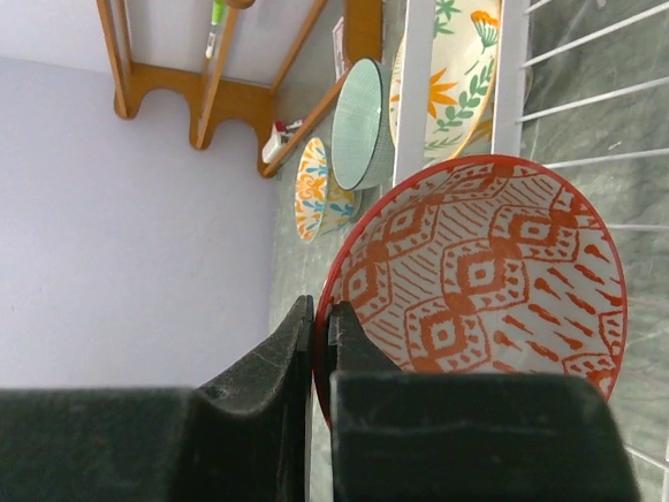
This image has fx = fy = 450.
farther of the pale teal bowl @ [360, 121] and point [559, 86]	pale teal bowl @ [360, 121]
direct distance point [194, 12]–the red-patterned bowl @ [487, 278] (centimetres)	70.2
the red-patterned bowl @ [487, 278] depth estimate (centimetres)	17.6
point [0, 311] distance to camera (centimetres)	79.4
point [267, 14] depth estimate (centimetres)	70.5
